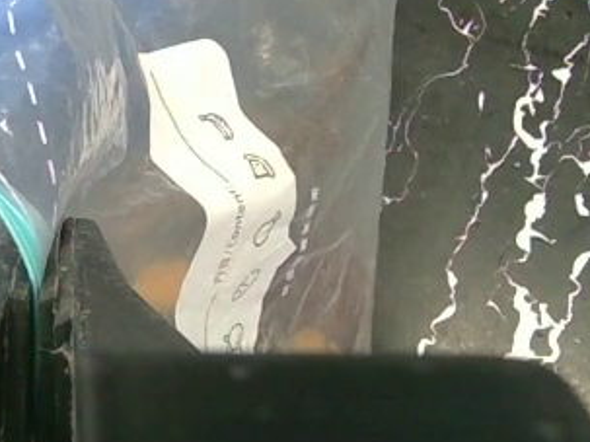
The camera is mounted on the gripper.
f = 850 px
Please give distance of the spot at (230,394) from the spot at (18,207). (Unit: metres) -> 0.083 m
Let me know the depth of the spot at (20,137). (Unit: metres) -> 0.114 m
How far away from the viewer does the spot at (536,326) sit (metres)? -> 0.427 m
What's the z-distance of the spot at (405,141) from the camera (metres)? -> 0.458 m
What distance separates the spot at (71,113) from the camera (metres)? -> 0.125 m
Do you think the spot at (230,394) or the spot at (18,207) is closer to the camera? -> The spot at (230,394)
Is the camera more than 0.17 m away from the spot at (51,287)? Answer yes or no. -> No
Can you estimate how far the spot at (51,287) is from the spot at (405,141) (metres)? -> 0.363 m
